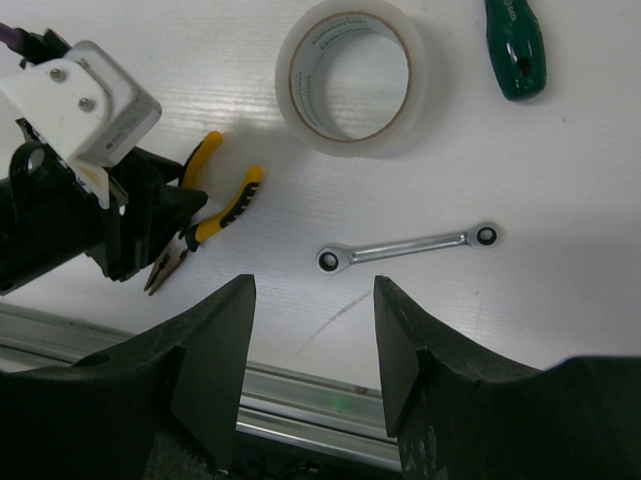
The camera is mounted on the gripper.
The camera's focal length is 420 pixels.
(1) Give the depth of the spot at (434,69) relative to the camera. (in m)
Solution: About 0.285 m
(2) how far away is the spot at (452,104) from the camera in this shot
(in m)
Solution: About 0.287 m
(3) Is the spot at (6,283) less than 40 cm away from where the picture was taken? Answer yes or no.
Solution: Yes
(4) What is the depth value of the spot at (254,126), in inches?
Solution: About 13.1 in
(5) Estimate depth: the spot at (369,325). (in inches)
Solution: About 13.5 in
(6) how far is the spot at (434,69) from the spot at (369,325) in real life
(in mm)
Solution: About 199 mm
